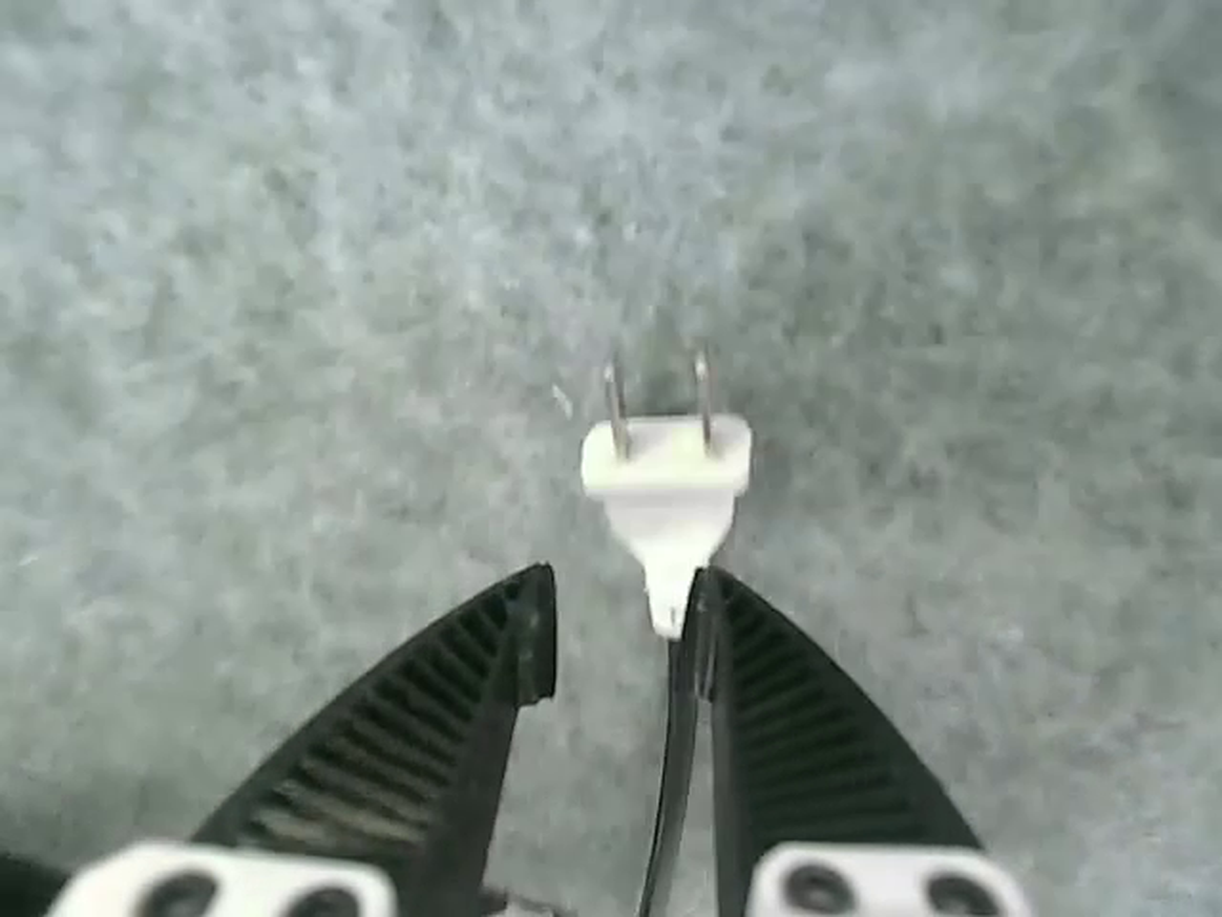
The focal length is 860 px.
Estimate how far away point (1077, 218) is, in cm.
11.4
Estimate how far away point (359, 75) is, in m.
0.110
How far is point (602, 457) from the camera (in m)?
0.132
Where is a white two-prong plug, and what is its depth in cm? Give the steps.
Position in the image: (669, 476)
Edge pixels: (581, 463), (734, 510)
Apparent size = sqrt((734 - 581)**2 + (510 - 463)**2) = 160 px
True size ~ 2.5 cm
Depth = focal length * true size / apparent size = 860 * 2.5 / 160 = 13.4 cm
